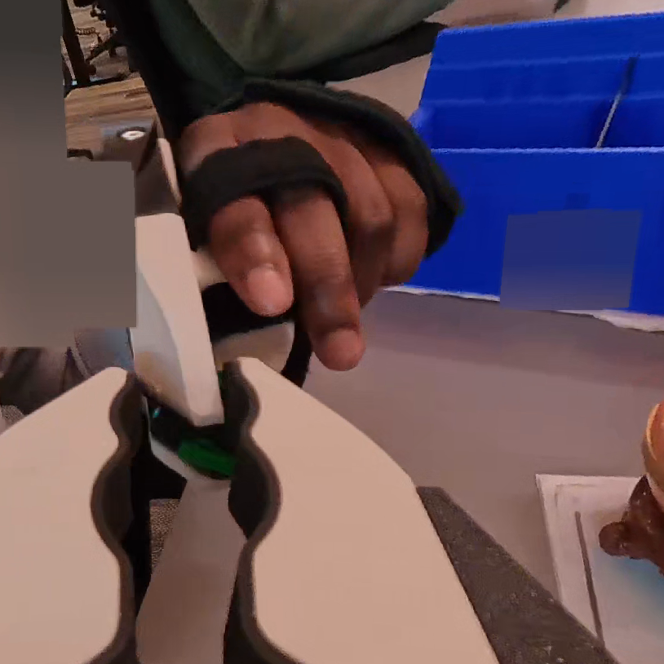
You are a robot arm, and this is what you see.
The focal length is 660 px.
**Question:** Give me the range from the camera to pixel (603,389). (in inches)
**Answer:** 15.3

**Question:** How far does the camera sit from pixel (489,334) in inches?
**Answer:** 17.2

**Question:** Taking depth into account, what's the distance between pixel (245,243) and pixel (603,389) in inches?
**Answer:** 11.1

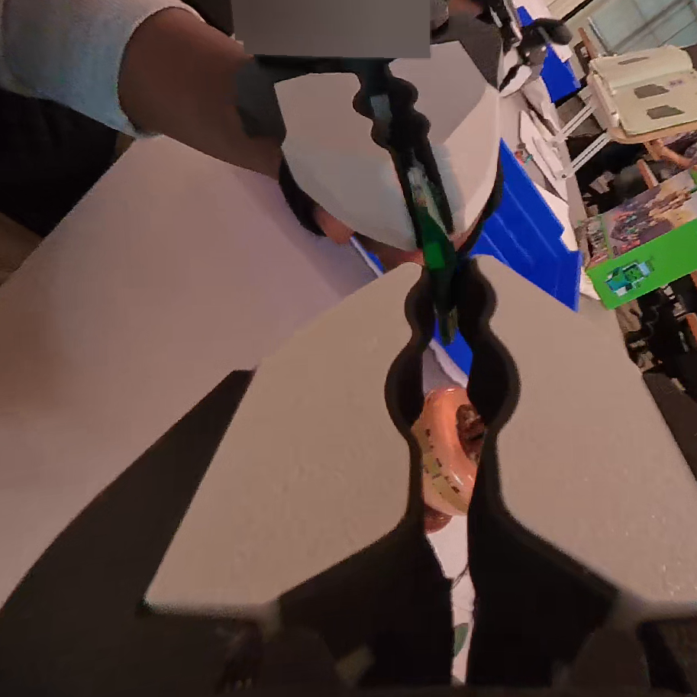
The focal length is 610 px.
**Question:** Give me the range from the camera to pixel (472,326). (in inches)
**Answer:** 4.8

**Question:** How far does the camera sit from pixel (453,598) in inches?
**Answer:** 15.7

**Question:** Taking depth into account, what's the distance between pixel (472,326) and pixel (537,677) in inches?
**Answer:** 12.1

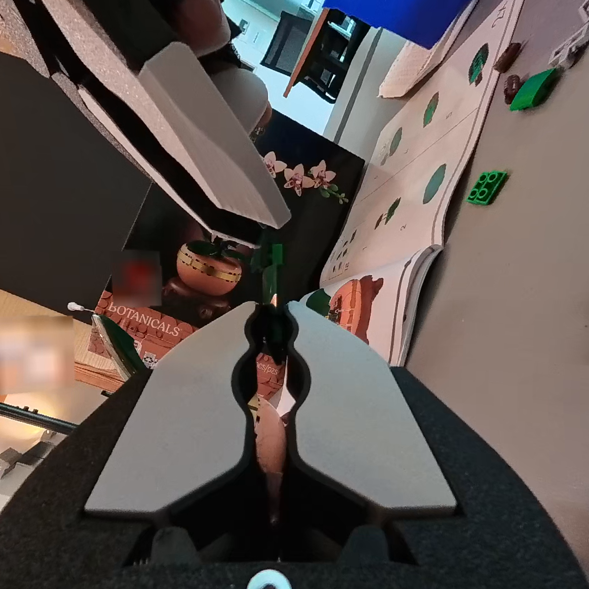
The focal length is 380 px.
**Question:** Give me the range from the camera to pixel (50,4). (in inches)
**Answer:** 4.2

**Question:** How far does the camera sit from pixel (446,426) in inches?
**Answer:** 3.1

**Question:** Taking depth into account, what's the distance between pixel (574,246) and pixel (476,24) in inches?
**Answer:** 10.3

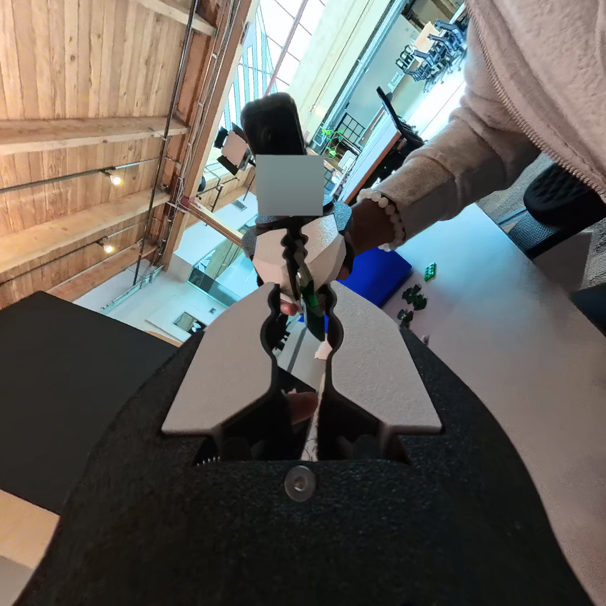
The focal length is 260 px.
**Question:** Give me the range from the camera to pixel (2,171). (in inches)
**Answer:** 94.2

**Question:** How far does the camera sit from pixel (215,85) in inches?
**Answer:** 143.2

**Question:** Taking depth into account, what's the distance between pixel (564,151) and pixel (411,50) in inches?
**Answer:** 261.6

